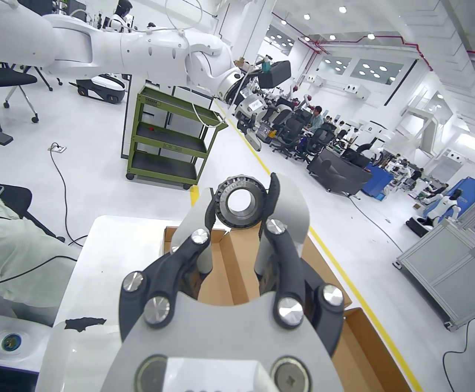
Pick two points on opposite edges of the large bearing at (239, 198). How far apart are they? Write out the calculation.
Actual size ≈ 3.9 cm
Endpoints: (234, 228), (244, 175)
Size in pixels = sqrt((244 - 234)^2 + (228 - 175)^2) = 54 px
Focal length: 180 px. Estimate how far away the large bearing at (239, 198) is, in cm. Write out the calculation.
Distance from the camera = focal length * actual size / size in pixels = 180 * 3.9 / 54 = 13.0 cm
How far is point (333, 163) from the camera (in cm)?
285.6
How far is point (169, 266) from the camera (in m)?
0.073
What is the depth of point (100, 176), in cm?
145.3
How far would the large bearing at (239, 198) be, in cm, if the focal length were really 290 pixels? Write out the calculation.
Distance from the camera = focal length * actual size / size in pixels = 290 * 3.9 / 54 = 20.9 cm
